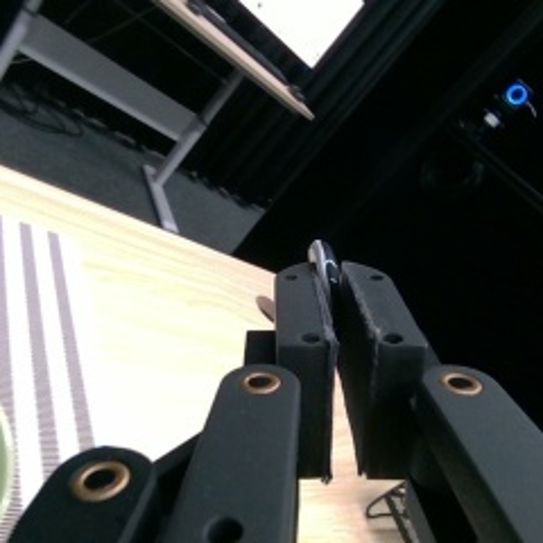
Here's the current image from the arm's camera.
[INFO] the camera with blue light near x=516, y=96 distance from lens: 1.558 m
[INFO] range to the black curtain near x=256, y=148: 2.630 m
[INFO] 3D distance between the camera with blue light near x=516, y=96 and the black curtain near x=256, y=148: 1.397 m
